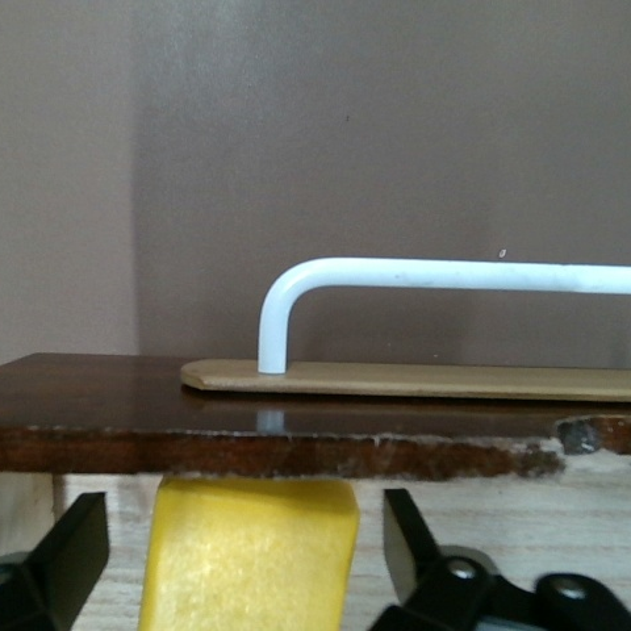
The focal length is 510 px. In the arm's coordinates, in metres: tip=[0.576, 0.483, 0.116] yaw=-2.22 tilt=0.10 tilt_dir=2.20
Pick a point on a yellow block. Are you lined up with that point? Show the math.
Yellow block: pixel (251, 552)
Spot straight below the gripper: (245, 502)
Gap right in the picture ≈ 0.006 m
Gap up in the picture ≈ 0.017 m (as if seen from straight overhead; perspective puts the point's pixel below the landing spot)
Picture right, in the arm's axes = (cos(yaw), sin(yaw)) = (cos(-2.22), sin(-2.22)) = (-0.605, -0.797)
Picture up, in the arm's axes = (-sin(yaw), cos(yaw)) = (0.797, -0.605)
Move = gap right * picture right + gap up * picture up = 0.006 * (-0.605, -0.797) + 0.017 * (0.797, -0.605) = (0.010, -0.015) m
New position = tip + move = (0.576, 0.483) + (0.010, -0.015) = (0.586, 0.468) m
Distance to move = sqrt(0.010^2 + (-0.015)^2) = 0.018 m
Lined up (within 0.02 m)? 0.018 < 0.02, so yes
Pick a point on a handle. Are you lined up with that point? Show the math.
Handle: pixel (475, 275)
Spot straight below the gripper: (245, 502)
Gap right in the picture ≈ 0.060 m
Gap up in the picture ≈ 0.077 m
Picture right, in the arm's axes = (cos(yaw), sin(yaw)) = (cos(-2.22), sin(-2.22)) = (-0.605, -0.797)
Picture up, in the arm's axes = (-sin(yaw), cos(yaw)) = (0.797, -0.605)
Move = gap right * picture right + gap up * picture up = 0.060 * (-0.605, -0.797) + 0.077 * (0.797, -0.605) = (0.025, -0.094) m
New position = tip + move = (0.576, 0.483) + (0.025, -0.094) = (0.601, 0.389) m
Distance to move = sqrt(0.025^2 + (-0.094)^2) = 0.097 m
Lined up (within 0.02 m)? 0.097 >= 0.02, so no
